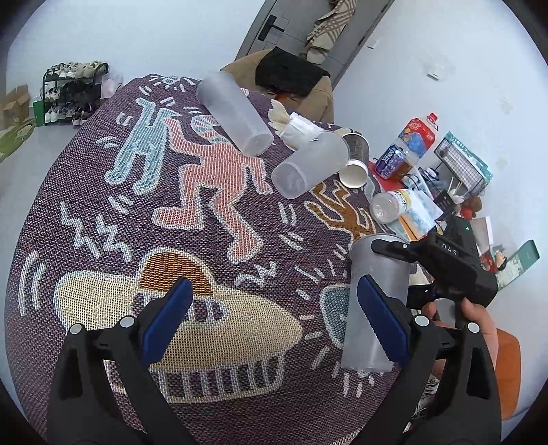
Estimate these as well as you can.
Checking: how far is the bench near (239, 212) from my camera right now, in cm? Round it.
25
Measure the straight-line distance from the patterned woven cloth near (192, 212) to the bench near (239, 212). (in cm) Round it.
6
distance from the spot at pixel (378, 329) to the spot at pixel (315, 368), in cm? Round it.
12
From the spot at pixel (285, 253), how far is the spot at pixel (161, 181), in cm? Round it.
17
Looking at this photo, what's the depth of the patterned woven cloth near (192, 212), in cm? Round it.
22
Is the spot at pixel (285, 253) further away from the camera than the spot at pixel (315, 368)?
yes
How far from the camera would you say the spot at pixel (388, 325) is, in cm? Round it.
8
